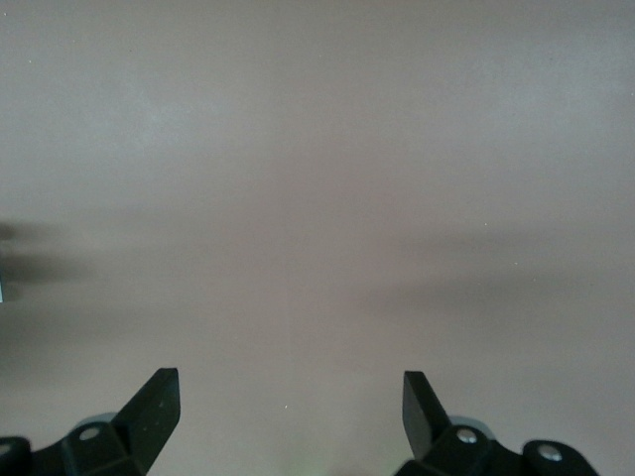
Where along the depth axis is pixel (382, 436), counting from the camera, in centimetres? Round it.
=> roughly 63 cm
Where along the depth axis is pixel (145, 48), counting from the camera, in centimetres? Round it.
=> roughly 51 cm
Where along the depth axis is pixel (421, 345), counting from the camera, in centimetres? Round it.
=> roughly 60 cm
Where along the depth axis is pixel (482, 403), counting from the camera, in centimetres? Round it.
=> roughly 62 cm
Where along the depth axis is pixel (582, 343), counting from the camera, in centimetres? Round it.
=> roughly 60 cm
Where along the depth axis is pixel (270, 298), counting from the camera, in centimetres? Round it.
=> roughly 58 cm
